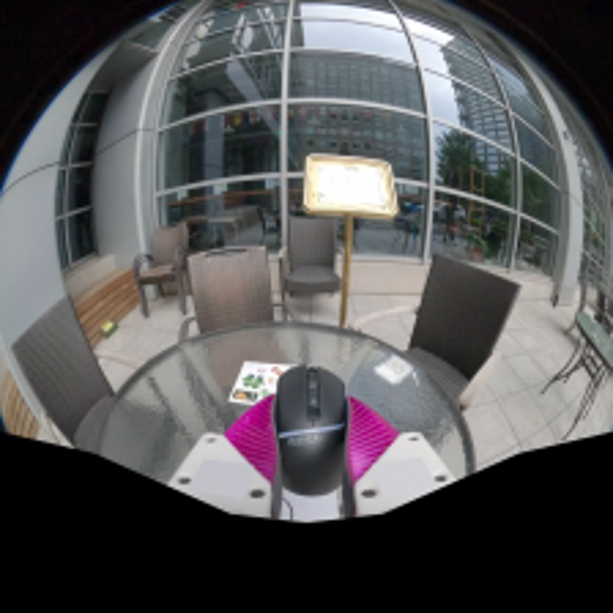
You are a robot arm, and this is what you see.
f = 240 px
pixel (307, 171) camera distance: 3.3 feet
pixel (398, 258) z-depth: 9.7 feet
Euclidean pixel (398, 258)–pixel (365, 143): 5.1 feet
